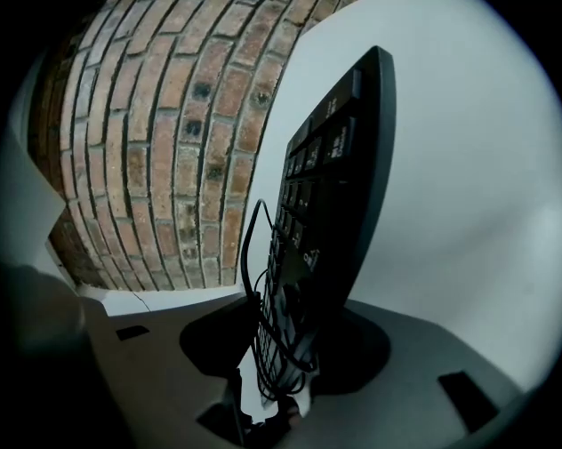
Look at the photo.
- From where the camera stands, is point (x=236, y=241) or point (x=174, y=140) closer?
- Point (x=174, y=140) is nearer the lens.
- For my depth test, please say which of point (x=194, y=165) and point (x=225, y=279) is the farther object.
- Farther: point (x=225, y=279)
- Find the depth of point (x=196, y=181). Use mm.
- Approximately 253 millimeters.
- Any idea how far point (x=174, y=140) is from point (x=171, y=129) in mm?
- They're about 24 millimeters apart.
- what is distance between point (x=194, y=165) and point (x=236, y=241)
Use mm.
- Roughly 224 millimeters in a straight line.
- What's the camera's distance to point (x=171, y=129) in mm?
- Estimated at 180 millimeters.
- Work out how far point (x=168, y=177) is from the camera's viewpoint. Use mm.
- About 222 millimeters.
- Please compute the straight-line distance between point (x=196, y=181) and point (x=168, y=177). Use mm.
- About 61 millimeters, straight-line.
